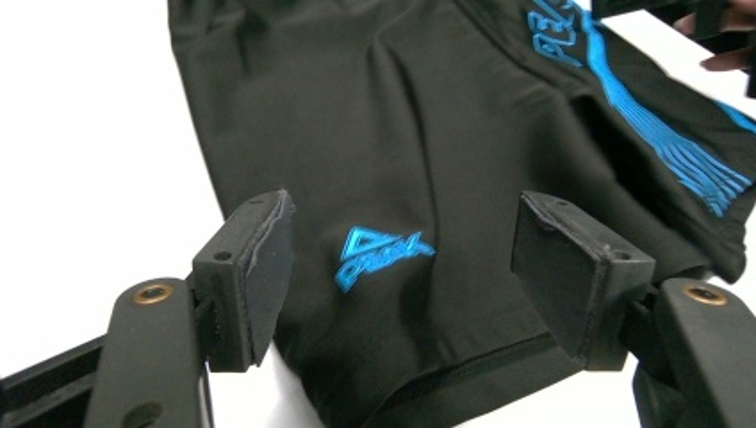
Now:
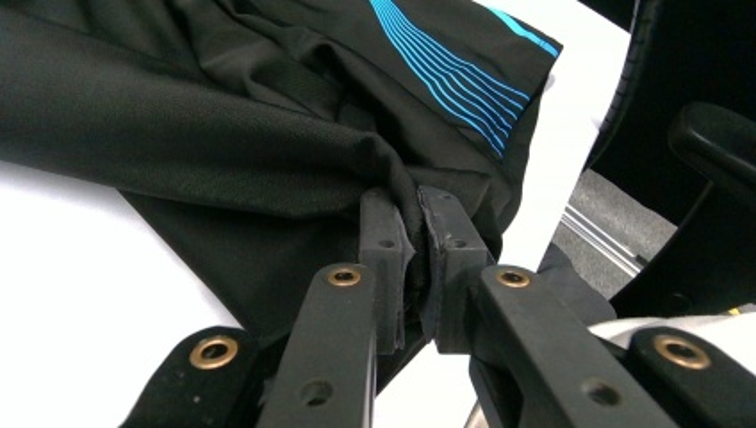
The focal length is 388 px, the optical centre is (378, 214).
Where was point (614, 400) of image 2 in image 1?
on the gripper
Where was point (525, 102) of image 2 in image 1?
[745, 185]
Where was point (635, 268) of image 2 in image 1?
out of view
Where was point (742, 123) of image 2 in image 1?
out of view
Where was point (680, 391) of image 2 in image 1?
on the gripper
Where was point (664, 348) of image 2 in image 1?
on the gripper
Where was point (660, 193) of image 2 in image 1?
out of view
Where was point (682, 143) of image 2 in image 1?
out of view
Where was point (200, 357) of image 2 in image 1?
on the gripper
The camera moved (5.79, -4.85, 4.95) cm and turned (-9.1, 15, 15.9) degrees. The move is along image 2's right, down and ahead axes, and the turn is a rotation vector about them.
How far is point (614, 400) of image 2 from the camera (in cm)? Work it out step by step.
Match in image 1: it moves with the camera, so can't triangulate
Estimated depth ≈ 4.9 cm
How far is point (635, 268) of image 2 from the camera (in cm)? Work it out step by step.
Match in image 1: out of view, so can't triangulate
Estimated depth ≈ 112.3 cm
